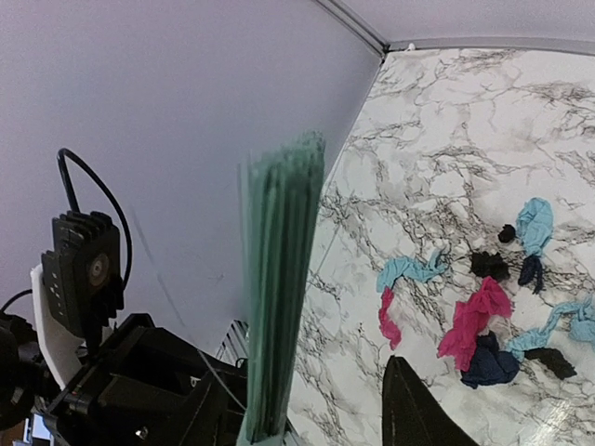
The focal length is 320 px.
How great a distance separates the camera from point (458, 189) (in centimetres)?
38.6

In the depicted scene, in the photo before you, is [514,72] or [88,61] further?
[88,61]

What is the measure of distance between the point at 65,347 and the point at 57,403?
3.0cm

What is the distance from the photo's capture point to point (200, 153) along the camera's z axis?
575 millimetres

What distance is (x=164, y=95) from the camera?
1.664ft

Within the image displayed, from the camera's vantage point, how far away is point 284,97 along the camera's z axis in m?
0.61

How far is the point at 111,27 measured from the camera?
0.42 m

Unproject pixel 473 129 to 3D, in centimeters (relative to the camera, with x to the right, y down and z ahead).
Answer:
(25.8, -12.8, 38.8)

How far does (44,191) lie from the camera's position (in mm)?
460

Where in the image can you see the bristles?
(280, 297)

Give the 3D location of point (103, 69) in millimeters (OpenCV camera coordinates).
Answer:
(-319, -259, 442)

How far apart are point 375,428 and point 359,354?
0.11 metres

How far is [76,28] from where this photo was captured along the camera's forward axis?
39.2 centimetres

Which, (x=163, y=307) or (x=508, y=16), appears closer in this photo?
(x=508, y=16)

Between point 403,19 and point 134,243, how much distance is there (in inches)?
26.78

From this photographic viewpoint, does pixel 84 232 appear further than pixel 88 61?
No

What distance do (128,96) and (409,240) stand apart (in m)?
0.51

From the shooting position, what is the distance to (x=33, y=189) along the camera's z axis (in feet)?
1.47
